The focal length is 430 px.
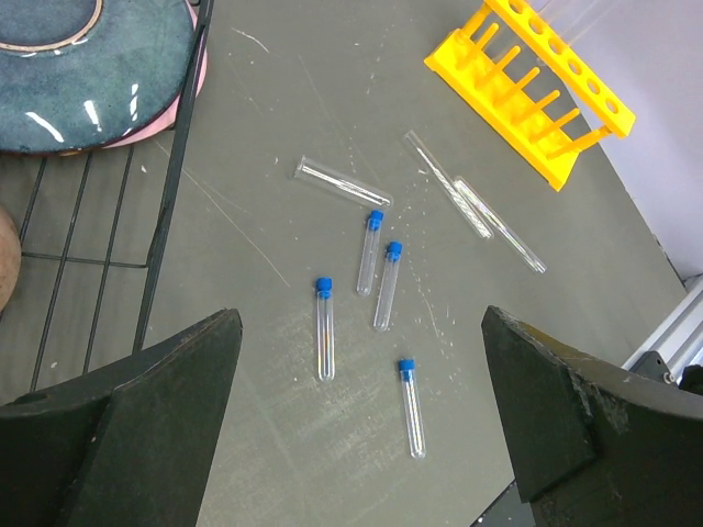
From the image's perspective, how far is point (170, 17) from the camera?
32.8 cm

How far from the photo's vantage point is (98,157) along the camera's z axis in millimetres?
335

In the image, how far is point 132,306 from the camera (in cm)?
31.6

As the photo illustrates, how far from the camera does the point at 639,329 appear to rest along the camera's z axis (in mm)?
545

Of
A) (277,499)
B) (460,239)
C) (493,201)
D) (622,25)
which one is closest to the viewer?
(277,499)

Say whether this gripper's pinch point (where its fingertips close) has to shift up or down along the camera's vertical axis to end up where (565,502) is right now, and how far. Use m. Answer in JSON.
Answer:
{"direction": "down", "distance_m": 0.031}

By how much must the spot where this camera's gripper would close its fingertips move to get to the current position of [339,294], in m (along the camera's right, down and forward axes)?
(-0.016, 0.008, 0.238)

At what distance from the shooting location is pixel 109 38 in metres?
0.295

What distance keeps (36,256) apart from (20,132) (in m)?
0.083

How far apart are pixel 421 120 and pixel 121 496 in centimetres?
47.4

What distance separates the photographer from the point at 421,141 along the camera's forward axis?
47.8 cm

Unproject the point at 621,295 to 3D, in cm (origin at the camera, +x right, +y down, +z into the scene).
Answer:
(34.0, 4.1, 54.8)

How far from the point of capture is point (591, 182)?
588 millimetres

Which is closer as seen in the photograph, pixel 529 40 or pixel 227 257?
pixel 227 257

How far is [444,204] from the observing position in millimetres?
467

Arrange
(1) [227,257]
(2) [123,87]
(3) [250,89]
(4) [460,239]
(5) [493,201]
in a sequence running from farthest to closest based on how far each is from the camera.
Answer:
(5) [493,201] → (4) [460,239] → (3) [250,89] → (1) [227,257] → (2) [123,87]

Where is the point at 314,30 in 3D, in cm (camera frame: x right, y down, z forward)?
(-4.6, -25.3, 46.1)

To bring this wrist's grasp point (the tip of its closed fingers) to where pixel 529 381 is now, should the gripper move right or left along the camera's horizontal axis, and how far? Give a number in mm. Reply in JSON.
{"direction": "right", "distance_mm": 42}

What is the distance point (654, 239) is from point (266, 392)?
587 millimetres

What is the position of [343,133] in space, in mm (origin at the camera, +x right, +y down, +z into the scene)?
(-14, -134, 439)

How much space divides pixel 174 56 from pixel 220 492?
0.324 meters

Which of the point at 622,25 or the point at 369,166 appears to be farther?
the point at 622,25

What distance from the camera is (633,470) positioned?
0.066m

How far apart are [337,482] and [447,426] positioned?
4.54 inches

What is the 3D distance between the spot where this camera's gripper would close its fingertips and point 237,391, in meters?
0.218

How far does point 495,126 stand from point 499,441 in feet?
1.196

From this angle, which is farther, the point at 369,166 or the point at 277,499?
the point at 369,166
